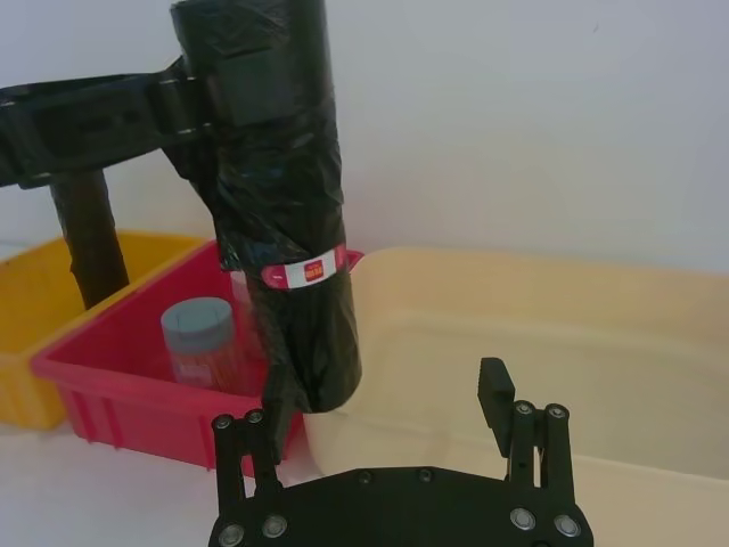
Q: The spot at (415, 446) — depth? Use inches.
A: About 9.1 inches
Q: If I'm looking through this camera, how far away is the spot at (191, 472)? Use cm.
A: About 30.6 centimetres
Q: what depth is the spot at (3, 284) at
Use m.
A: About 0.437 metres
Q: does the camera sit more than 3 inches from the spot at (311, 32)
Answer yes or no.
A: Yes
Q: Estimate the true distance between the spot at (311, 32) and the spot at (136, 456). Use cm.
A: About 30.5 centimetres
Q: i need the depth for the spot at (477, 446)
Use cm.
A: About 22.4 centimetres
